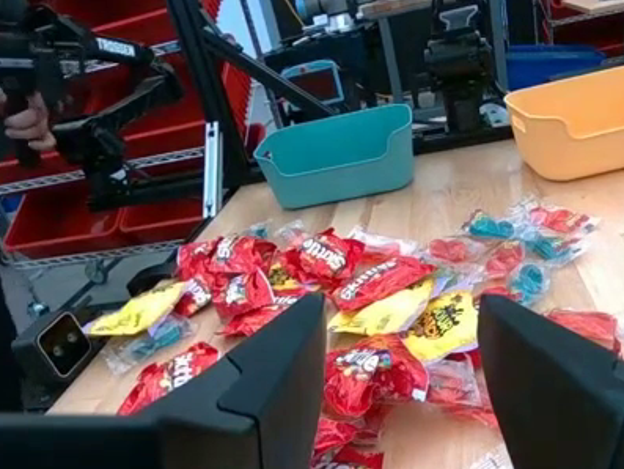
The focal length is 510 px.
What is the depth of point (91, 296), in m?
2.322
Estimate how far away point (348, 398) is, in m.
0.286
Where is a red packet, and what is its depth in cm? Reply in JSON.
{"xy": [164, 376], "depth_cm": 37.6}
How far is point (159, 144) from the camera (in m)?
1.538
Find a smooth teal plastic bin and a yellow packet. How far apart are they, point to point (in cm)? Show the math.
Smooth teal plastic bin: at (357, 167), depth ≈ 61.5 cm
Yellow packet: at (146, 307), depth ≈ 46.0 cm
Gap in the image plane ≈ 24.0 cm
Depth gap = 61.5 - 46.0 = 15.5 cm
Total distance = sqrt(gap in the image plane^2 + depth gap^2) = sqrt(24.0^2 + 15.5^2) = 28.6 cm
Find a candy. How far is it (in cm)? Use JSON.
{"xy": [374, 372], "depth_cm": 29.1}
